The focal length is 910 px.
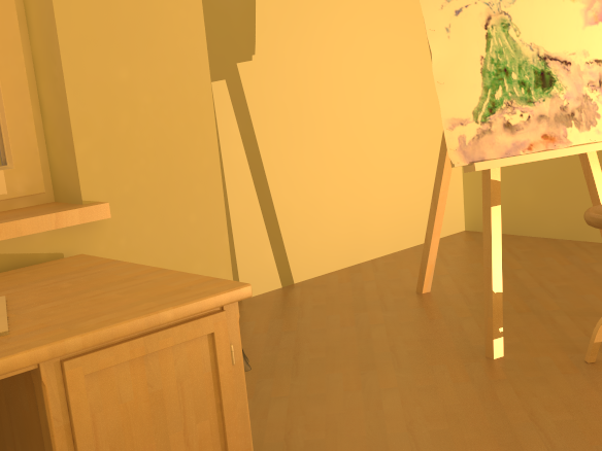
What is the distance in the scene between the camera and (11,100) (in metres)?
2.39

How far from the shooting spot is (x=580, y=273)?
454 cm

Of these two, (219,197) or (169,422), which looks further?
(219,197)

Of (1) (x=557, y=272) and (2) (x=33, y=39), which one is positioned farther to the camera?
(1) (x=557, y=272)

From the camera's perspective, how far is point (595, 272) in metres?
4.53

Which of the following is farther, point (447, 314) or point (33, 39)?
point (447, 314)

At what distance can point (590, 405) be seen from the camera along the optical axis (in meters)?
2.89

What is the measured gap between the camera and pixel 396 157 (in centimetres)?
535

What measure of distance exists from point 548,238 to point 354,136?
4.42 ft

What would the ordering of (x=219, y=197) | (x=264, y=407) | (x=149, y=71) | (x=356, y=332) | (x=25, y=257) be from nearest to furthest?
(x=25, y=257), (x=149, y=71), (x=219, y=197), (x=264, y=407), (x=356, y=332)

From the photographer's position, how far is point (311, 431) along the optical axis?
9.48 ft

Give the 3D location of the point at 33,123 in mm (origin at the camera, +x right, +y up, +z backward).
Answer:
(-697, 266, -2433)

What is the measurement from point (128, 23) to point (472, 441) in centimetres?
155

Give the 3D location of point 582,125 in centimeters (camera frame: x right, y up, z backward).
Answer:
(111, 40, -360)

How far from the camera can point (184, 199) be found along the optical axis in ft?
8.61

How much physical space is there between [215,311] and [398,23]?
374cm

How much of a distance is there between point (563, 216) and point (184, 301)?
395 centimetres

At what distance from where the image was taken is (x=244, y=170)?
4582mm

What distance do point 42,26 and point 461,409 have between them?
5.64 feet

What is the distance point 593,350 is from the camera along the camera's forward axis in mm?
3261

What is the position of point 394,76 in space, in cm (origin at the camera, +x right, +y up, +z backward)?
(54, 85, -529)

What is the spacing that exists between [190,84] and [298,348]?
4.88 ft

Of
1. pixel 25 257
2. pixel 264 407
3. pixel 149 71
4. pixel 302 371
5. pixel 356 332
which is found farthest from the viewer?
pixel 356 332
